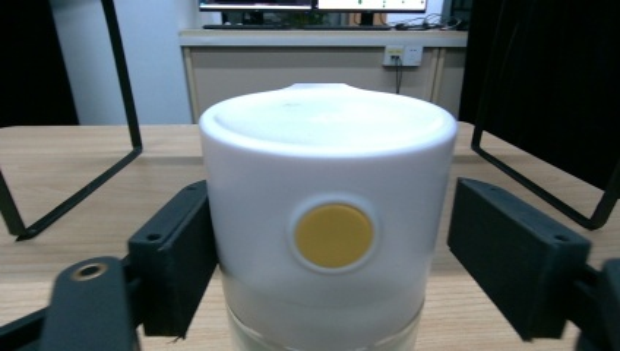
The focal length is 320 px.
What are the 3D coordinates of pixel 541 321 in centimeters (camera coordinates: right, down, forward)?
(4.8, 3.0, 6.5)

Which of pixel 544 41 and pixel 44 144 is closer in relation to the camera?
pixel 44 144

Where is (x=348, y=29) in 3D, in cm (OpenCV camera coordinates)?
(18.7, -69.1, 150.8)

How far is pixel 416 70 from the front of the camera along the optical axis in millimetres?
1482

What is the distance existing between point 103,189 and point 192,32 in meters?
1.268

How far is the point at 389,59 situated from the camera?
4.699 feet

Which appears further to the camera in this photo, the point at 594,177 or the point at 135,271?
the point at 594,177

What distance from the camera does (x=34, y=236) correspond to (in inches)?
9.42

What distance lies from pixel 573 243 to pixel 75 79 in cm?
179.0

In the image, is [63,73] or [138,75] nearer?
[63,73]

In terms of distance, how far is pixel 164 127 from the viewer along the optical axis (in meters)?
0.506

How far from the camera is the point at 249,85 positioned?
1.482 metres

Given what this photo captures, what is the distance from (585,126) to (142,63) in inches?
68.23

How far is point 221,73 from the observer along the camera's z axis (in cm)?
145.0

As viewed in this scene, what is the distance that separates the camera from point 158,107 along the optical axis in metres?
1.489

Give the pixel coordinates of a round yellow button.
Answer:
[334,236]

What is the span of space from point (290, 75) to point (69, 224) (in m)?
1.322

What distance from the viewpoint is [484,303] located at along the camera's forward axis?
0.181 meters
